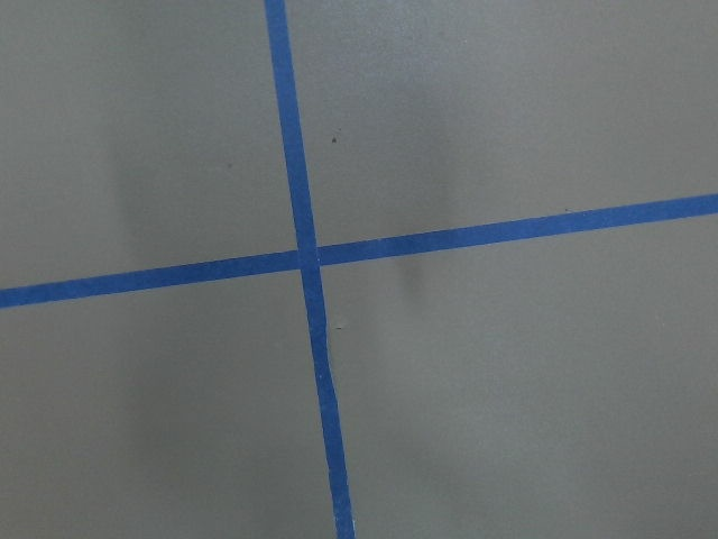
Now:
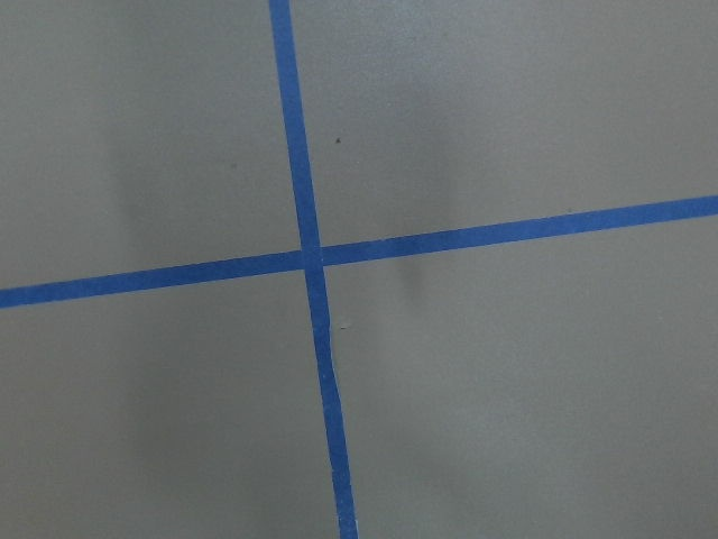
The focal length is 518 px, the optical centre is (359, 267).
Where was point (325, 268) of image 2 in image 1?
[322, 268]
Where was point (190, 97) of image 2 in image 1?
[185, 97]
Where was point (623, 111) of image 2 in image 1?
[620, 110]
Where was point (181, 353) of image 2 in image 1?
[177, 353]
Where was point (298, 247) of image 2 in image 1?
[295, 247]
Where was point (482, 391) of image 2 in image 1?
[480, 391]
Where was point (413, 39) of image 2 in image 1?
[409, 38]
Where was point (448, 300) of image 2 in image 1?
[444, 300]
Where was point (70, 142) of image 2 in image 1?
[66, 142]
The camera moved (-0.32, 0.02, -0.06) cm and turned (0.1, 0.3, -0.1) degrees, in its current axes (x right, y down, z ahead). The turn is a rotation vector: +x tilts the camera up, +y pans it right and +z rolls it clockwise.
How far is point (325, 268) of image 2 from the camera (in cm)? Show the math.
In image 1: (322, 268)
Lens distortion: small
Corrected for the turn = (322, 268) rotated by (-0.1, -0.3, 0.1) degrees = (319, 269)
Disparity in x = 319 − 325 = -6 px, too small to triangulate
Depth ≈ 27.7 cm
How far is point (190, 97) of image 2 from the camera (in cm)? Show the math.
In image 1: (185, 97)
Lens distortion: small
Corrected for the turn = (185, 97) rotated by (-0.1, -0.3, 0.1) degrees = (182, 97)
Disparity in x = 182 − 190 = -8 px, too small to triangulate
Depth ≈ 26.8 cm
